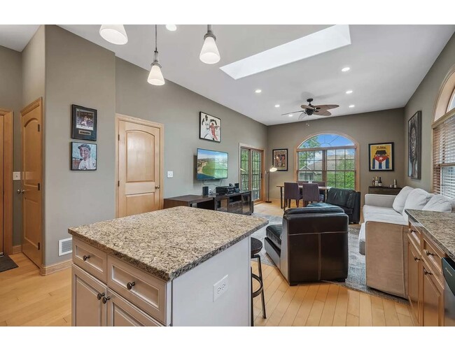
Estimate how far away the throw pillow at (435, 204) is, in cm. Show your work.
Opposite edges: (423, 207), (451, 209)
True span ~ 31.4 cm
Span in the image = sqrt((451 - 423)**2 + (209 - 207)**2) = 28 px
Focal length ~ 210 px
Depth = focal length * true span / span in the image = 210 * 31.4 / 28 = 235.5 cm
